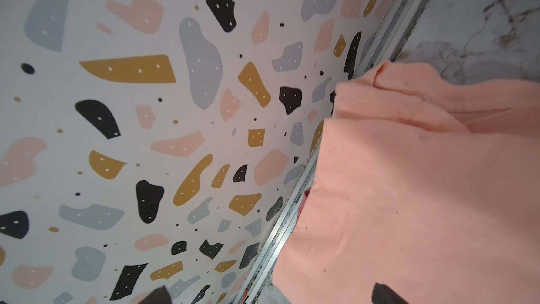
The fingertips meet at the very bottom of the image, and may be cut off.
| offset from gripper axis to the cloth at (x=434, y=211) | right 12.1 cm, then up 0.3 cm |
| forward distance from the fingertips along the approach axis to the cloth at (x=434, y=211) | 6.2 cm |
